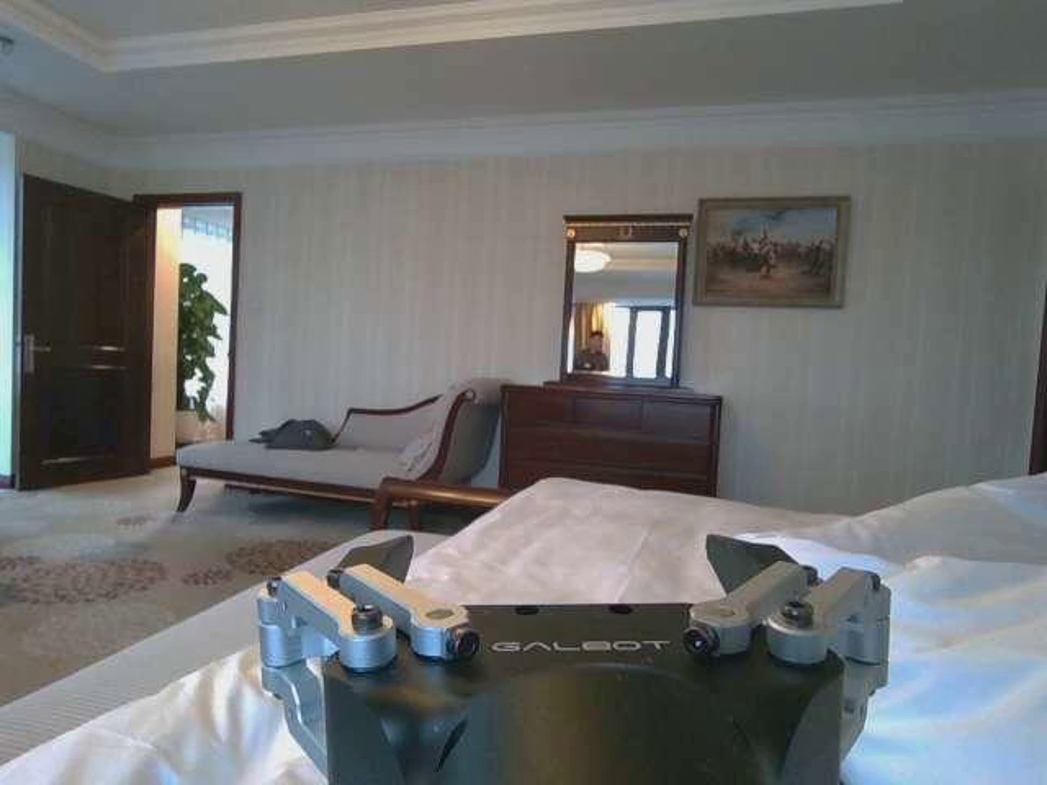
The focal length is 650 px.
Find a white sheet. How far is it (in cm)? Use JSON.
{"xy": [957, 715], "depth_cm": 37.4}
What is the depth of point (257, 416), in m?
4.292
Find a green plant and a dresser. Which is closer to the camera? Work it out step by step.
Green plant: at (198, 306), depth ≈ 510.1 cm
Dresser: at (633, 437), depth ≈ 324.6 cm
Depths: 324.6 < 510.1
Closer: dresser
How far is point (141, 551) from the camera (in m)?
2.912
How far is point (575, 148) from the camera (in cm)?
371.6
